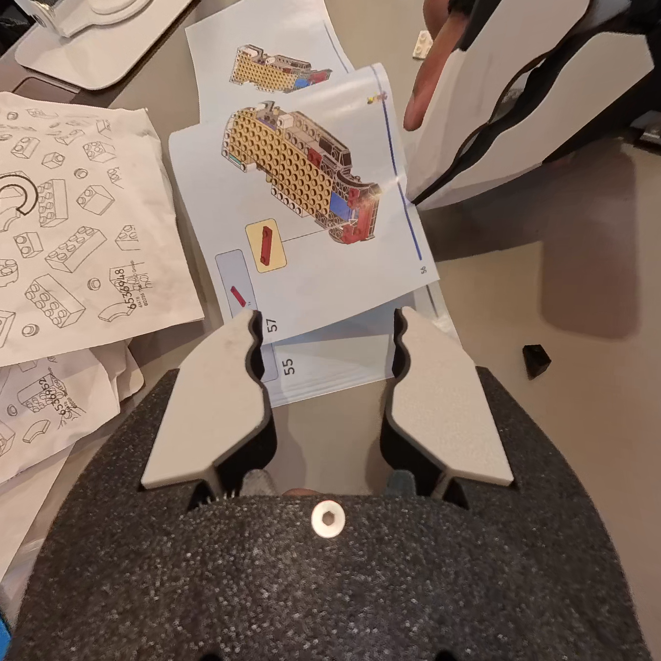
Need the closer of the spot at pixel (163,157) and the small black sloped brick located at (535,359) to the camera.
Looks like the small black sloped brick located at (535,359).

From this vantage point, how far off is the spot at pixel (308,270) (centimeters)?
The depth is 16.2 centimeters.

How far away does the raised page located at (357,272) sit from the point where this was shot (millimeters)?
The raised page located at (357,272) sits about 158 millimeters away.

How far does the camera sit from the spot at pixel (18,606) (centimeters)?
The spot at pixel (18,606) sits about 15.2 centimeters away.

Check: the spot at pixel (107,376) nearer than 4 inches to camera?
No.

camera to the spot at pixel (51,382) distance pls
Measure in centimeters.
Close to 16.0 centimeters.

